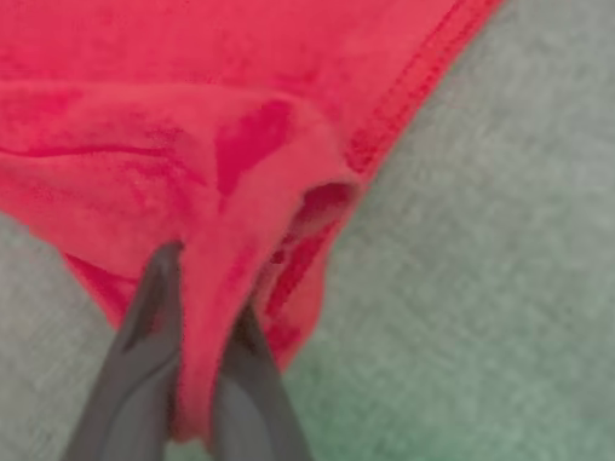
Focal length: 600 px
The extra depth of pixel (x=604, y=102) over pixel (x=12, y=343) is 0.034m.
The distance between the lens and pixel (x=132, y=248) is 0.113m.
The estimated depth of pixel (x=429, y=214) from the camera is 0.134m.
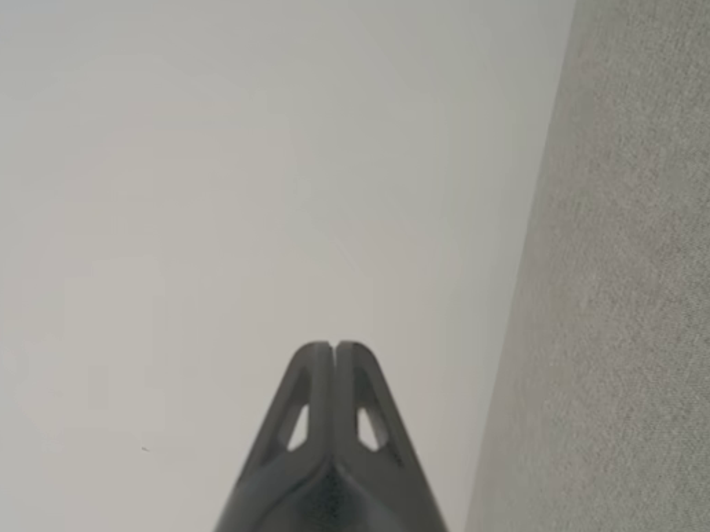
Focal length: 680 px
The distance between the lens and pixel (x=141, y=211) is 0.514m.
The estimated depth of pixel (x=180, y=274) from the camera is 0.532m.
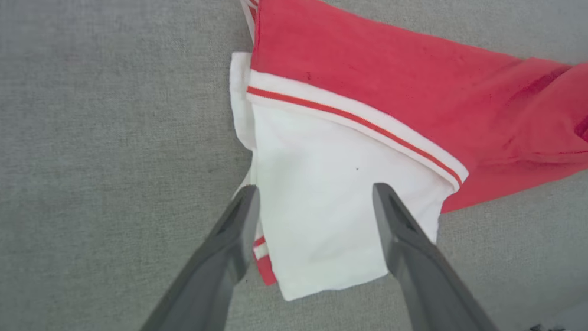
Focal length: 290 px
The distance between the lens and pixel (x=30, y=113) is 0.171m.
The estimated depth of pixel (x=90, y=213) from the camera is 0.171m.
